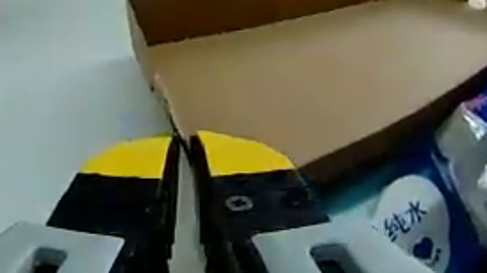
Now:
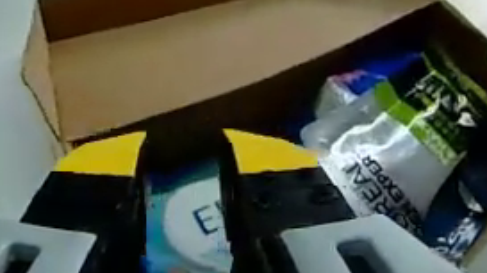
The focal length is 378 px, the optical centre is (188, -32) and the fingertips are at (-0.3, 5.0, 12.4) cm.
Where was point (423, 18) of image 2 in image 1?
out of view
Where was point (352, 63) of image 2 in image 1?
[478, 87]
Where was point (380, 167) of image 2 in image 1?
out of view
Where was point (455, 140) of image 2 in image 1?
out of view
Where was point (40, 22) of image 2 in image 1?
[134, 22]
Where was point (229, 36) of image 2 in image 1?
[338, 50]
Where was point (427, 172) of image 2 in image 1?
out of view
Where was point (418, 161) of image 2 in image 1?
out of view
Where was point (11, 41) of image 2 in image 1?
[74, 38]
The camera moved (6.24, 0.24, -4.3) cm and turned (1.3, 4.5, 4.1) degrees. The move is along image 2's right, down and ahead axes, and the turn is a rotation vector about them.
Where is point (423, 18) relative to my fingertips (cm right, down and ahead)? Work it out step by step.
Match in image 1: out of view, so can't triangulate
Estimated depth ≈ 25.6 cm
Right of the camera ≈ 18.7 cm
Down from the camera ≈ 4.0 cm
Offset = (right, down, depth) - fingertips = (18.7, 4.0, 25.6) - (-0.3, 5.0, 12.4) = (19.0, -1.0, 13.2) cm
Between the fingers? no
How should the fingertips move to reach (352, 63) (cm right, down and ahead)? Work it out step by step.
Match in image 1: (478, 87)
Lens distortion: too large to triangulate
Estimated depth ≈ 23.1 cm
Right of the camera ≈ 11.0 cm
Down from the camera ≈ 6.4 cm
Offset = (right, down, depth) - fingertips = (11.0, 6.4, 23.1) - (-0.3, 5.0, 12.4) = (11.3, 1.4, 10.7) cm
Between the fingers? no
